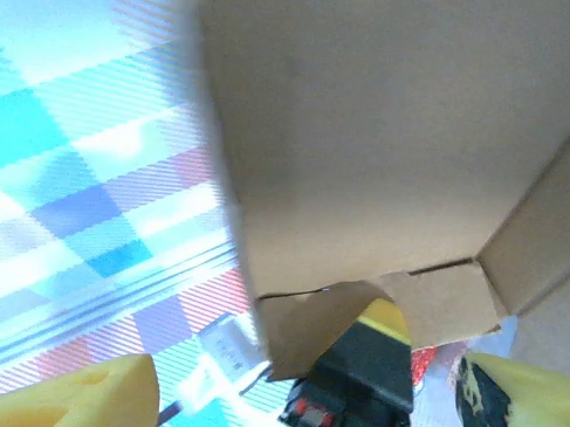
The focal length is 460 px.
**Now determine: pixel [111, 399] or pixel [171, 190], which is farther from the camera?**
pixel [171, 190]

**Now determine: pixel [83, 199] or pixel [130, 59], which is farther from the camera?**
pixel [83, 199]

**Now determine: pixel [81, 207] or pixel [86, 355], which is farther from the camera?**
pixel [86, 355]

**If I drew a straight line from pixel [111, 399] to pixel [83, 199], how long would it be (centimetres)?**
54.0

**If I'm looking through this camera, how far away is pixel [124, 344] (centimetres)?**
82.4

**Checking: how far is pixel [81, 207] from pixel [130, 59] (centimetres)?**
23.9

